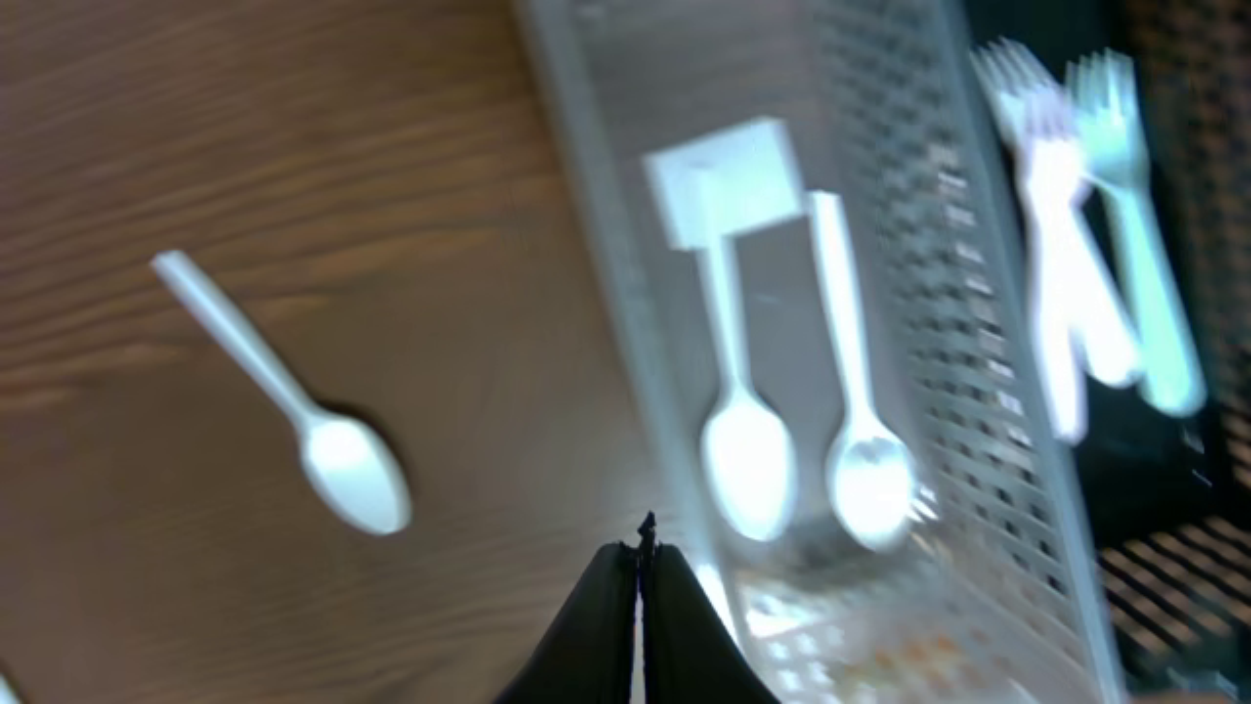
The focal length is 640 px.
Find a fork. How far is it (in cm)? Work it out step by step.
Position in the image: (1101, 88)
Opposite edges: (1095, 56), (1181, 416)
Size in the image = sqrt((1181 - 1095)^2 + (416 - 56)^2) = 370 px
True size ≈ 16.4 cm
Depth = focal length * true size / size in the image = 640 * 16.4 / 370 = 28.4 cm
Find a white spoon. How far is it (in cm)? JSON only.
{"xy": [749, 448], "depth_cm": 29.8}
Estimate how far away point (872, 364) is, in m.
0.293
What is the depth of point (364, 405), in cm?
30.0
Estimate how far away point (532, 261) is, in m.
0.295
